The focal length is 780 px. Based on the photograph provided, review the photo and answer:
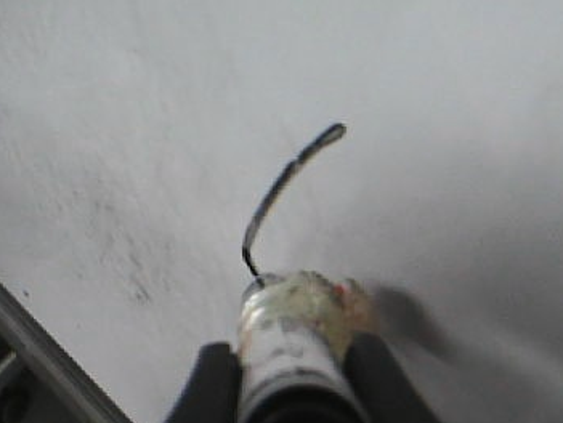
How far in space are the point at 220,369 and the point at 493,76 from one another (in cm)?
9.9

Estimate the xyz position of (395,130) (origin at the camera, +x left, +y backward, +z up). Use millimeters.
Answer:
(-27, -187, 19)

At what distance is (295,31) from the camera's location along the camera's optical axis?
19.5 centimetres

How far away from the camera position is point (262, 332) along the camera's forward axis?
0.116 metres

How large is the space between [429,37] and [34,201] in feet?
0.542

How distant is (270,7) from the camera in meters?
0.197

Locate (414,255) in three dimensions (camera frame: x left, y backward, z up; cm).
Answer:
(-3.3, -19.3, -1.1)

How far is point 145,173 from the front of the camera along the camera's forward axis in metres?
0.237

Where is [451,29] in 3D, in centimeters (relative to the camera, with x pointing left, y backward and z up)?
(-3.7, -17.1, 4.0)

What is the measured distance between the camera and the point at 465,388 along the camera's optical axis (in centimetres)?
19.4

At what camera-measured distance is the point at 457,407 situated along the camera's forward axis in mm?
197

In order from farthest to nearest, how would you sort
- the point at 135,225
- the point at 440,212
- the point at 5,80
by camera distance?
the point at 5,80 → the point at 135,225 → the point at 440,212

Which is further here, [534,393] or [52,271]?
[52,271]

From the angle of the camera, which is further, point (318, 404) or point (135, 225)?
point (135, 225)

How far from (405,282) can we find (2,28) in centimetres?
17.1

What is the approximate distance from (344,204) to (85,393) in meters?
0.136

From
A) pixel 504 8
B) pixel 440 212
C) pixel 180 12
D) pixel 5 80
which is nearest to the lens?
pixel 504 8

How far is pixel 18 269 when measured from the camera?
0.300m

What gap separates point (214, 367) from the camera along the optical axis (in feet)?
0.336

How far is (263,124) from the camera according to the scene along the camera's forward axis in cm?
20.7

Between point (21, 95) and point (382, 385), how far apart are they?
0.216m

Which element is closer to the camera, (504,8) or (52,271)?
(504,8)
